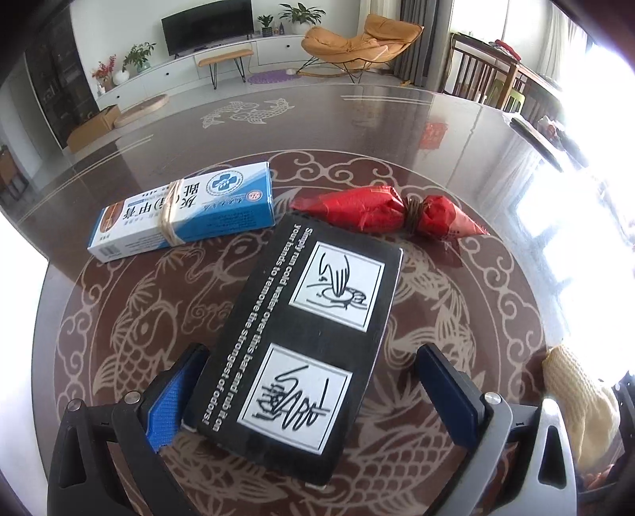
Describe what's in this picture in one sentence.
A gripper reaches over a patterned brown tabletop holding a black box with two white drawings, a blue-and-white carton with a band around it and a red wrapped item, with a living room behind.
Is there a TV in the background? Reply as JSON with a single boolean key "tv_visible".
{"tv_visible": true}
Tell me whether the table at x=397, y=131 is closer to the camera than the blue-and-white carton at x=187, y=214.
No
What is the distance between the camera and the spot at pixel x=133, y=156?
Around 22.0 centimeters
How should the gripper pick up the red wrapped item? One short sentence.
Grip it gently around the tied narrow part so the wrapper doesn't tear.
